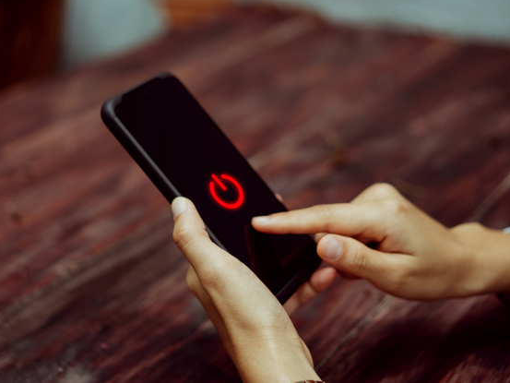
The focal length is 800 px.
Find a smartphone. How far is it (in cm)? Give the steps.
Location: (208, 178)
Edges: (127, 91), (302, 281)
Size in pixels = √((302 - 127)² + (281 - 91)²) = 258 px
Physical size ≈ 14.3 cm
Depth = focal length × physical size / size in pixels = 800 × 14.3 / 258 = 44.3 cm
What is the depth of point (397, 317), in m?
0.48
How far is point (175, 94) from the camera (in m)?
0.46
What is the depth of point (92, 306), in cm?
50.6
